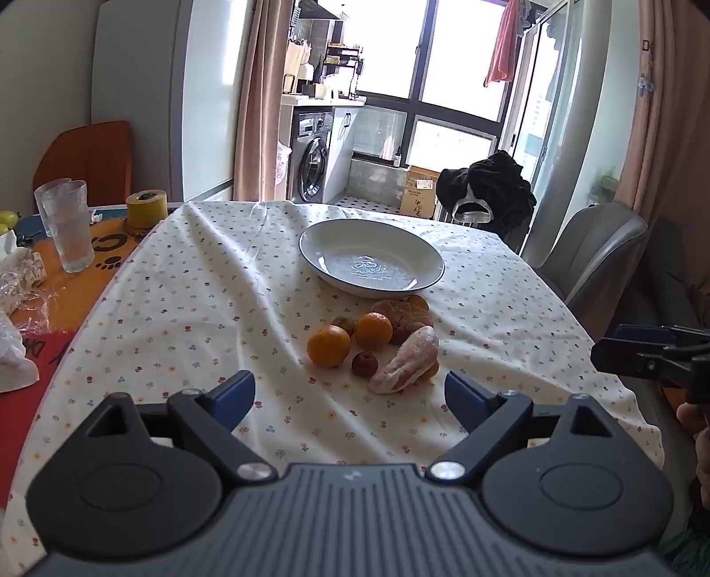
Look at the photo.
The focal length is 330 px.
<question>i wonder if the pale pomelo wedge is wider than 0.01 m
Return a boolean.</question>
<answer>true</answer>
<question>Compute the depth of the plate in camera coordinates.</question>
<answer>0.459 m</answer>
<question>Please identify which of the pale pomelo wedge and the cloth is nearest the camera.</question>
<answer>the pale pomelo wedge</answer>
